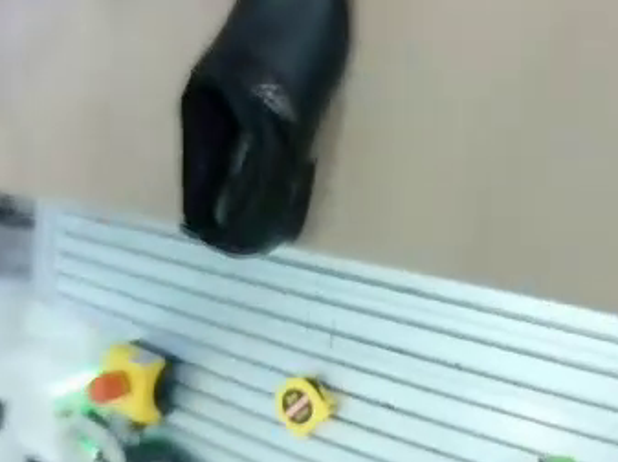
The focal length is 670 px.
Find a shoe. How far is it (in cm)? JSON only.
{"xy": [263, 85], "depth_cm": 44.3}
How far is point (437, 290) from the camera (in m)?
0.625
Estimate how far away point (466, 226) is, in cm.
46.2
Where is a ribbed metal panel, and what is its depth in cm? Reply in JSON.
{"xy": [494, 387], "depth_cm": 60.7}
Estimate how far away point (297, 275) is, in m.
0.704
